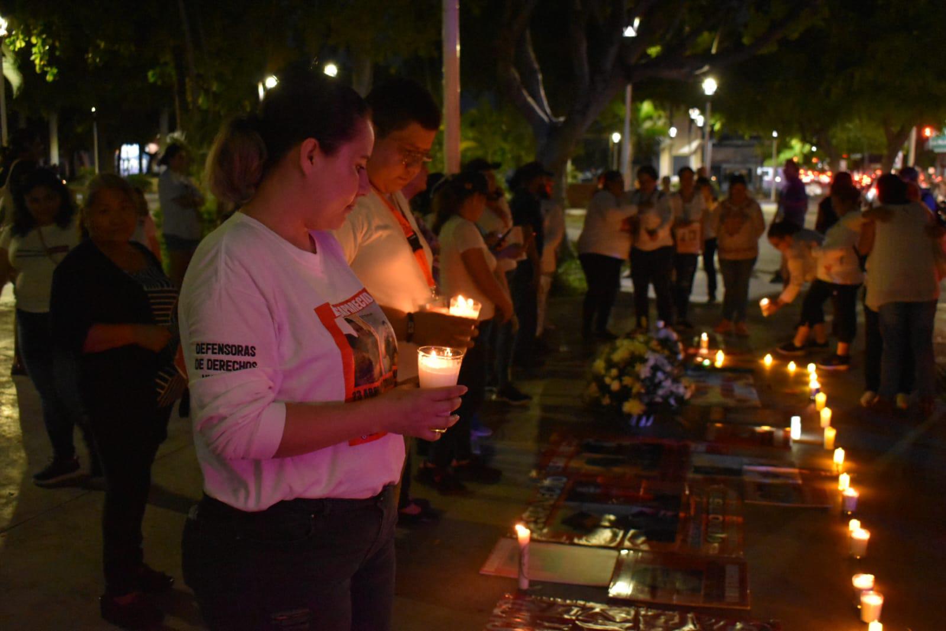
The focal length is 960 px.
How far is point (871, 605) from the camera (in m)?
4.082
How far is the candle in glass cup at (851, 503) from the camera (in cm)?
542.6
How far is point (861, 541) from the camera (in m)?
4.875
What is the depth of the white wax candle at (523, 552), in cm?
443.0
